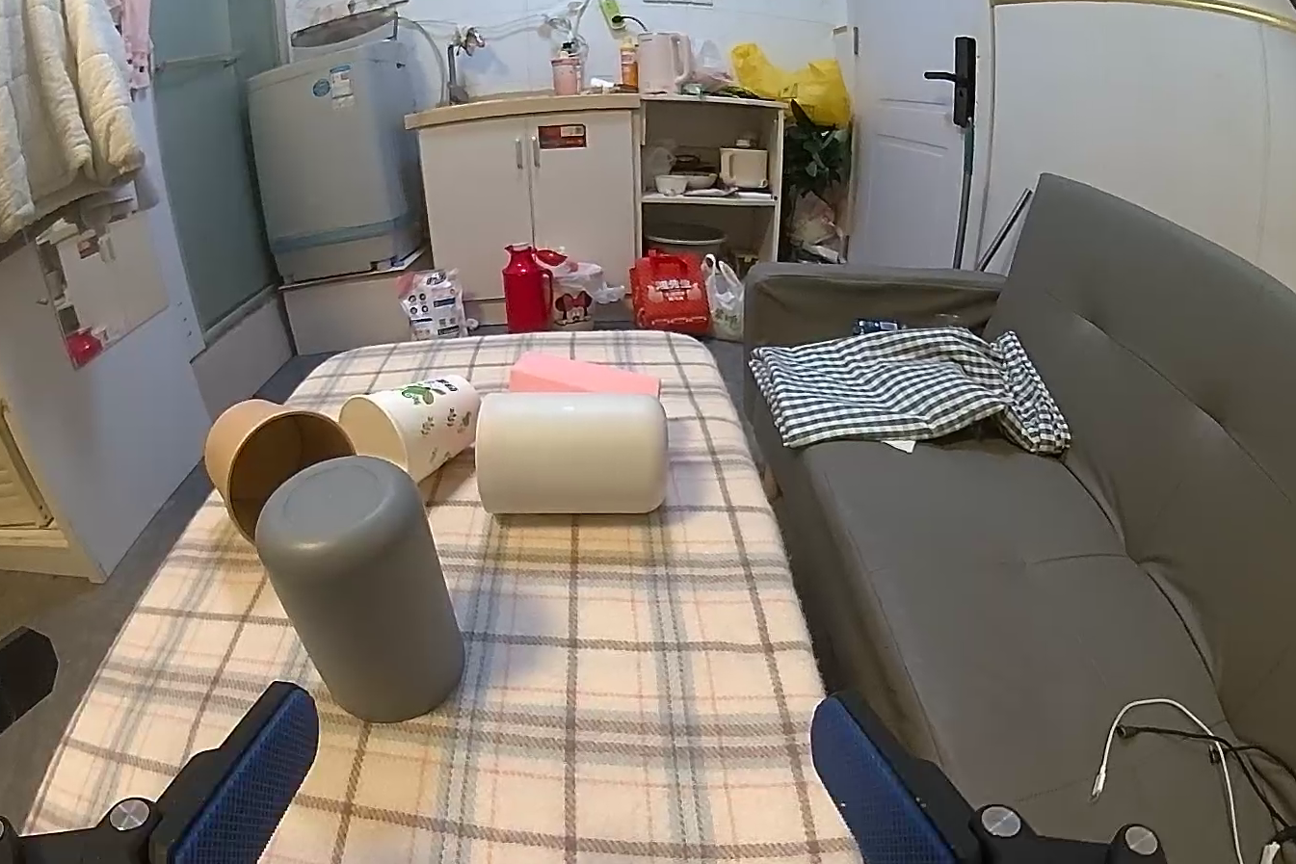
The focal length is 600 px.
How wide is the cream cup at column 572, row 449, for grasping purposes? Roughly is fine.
7 cm
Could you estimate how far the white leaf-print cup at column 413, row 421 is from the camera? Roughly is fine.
35 cm
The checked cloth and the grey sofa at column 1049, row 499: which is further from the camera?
The checked cloth
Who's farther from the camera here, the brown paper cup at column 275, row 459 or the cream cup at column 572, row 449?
The brown paper cup
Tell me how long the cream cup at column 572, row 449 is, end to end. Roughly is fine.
10 cm
